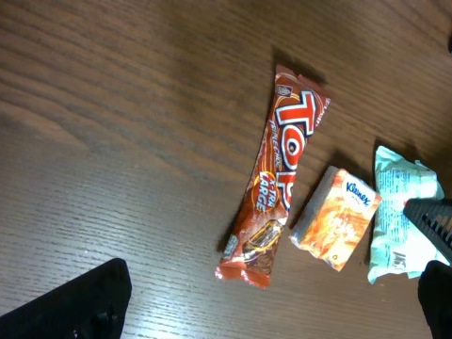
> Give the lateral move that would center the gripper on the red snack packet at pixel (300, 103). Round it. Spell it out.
Right two centimetres.
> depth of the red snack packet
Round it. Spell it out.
Twenty-three centimetres.
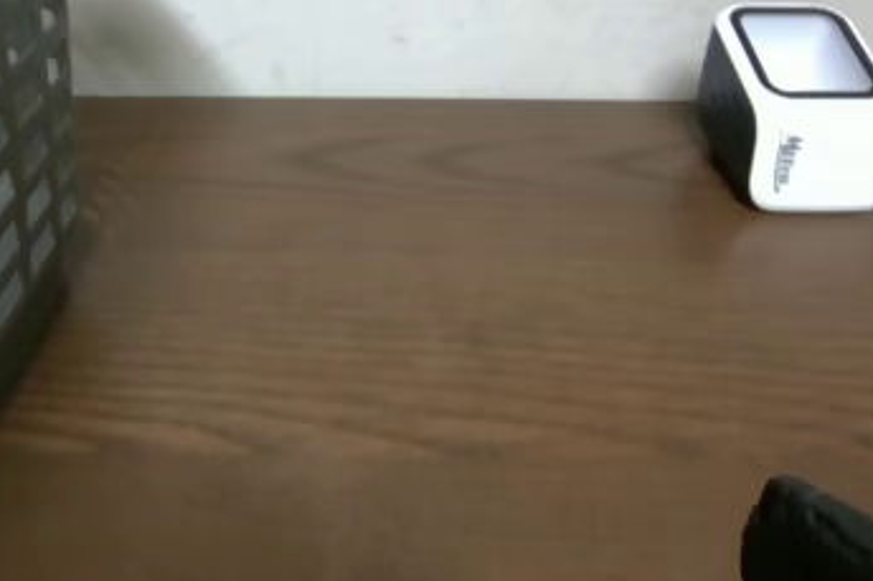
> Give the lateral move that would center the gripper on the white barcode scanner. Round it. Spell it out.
Right twenty-five centimetres.
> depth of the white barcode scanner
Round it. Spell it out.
Forty-five centimetres.
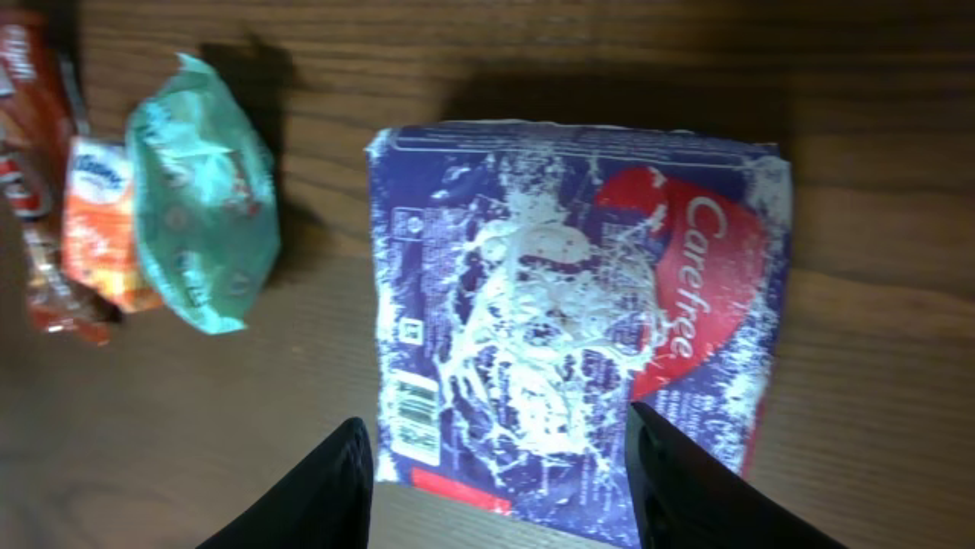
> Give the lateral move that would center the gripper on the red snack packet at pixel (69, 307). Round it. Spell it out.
Left twenty-three centimetres.
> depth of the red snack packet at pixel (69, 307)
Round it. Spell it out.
Twenty-seven centimetres.
